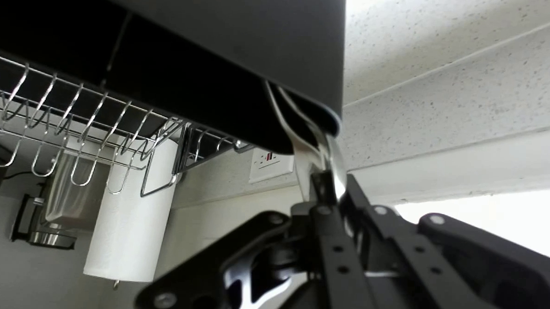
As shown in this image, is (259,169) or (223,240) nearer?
(223,240)

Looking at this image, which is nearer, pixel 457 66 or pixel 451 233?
pixel 451 233

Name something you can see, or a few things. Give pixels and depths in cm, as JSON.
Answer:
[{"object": "spoon", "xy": [338, 166], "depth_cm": 15.0}, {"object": "fork", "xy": [304, 161], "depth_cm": 16.3}]

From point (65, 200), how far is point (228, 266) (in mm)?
866

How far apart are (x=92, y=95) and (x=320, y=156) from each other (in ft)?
1.09

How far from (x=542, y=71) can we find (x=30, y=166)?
131.9 centimetres

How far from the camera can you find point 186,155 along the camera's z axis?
408 millimetres

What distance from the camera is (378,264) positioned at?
0.362 ft

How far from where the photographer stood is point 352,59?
1.347 feet

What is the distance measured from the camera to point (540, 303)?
0.09m

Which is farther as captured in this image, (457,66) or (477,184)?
(457,66)

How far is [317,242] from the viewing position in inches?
3.95

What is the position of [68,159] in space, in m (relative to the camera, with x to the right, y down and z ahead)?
(-0.504, 0.013, 0.819)

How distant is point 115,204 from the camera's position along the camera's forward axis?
2.052 feet

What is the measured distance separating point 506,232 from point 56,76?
1.628ft

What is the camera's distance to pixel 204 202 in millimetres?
812

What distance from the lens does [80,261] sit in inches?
48.10

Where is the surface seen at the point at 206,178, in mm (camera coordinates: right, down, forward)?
(-167, 60, 827)
